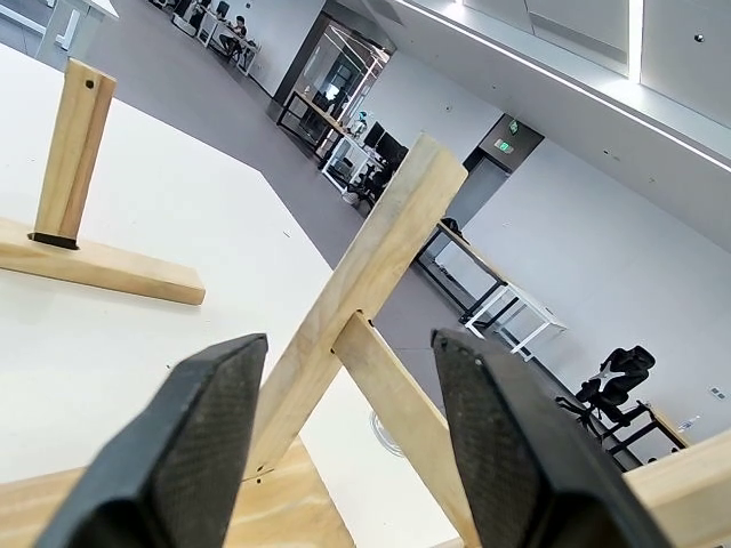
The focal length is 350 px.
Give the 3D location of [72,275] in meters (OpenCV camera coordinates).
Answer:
(-0.210, -0.021, 0.254)

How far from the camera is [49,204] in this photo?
237 millimetres

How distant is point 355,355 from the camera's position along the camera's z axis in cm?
18.3

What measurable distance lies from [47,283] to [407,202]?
25.8cm

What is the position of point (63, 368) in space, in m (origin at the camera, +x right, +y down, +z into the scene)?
(-0.179, 0.038, 0.209)

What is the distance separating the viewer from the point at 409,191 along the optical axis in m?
0.160

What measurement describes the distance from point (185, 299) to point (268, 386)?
6.23 inches

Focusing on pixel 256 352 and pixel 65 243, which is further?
pixel 65 243

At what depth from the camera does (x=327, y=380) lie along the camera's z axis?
209 mm

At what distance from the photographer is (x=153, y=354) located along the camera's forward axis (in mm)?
254

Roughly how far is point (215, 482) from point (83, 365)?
206mm

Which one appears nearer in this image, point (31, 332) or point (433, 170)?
point (433, 170)

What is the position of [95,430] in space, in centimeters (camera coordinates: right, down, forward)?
(-14.8, 7.1, 19.3)

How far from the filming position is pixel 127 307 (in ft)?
0.891

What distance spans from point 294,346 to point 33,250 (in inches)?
8.00

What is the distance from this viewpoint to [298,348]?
192mm

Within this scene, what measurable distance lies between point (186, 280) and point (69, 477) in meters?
0.180

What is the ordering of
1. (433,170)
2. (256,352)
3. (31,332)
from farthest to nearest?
(31,332)
(433,170)
(256,352)

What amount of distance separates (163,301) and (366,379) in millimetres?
212

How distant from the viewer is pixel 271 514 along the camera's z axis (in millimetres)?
215

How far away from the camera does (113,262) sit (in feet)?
0.903

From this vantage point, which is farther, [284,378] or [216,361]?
[284,378]

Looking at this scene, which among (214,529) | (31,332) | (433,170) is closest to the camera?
(214,529)
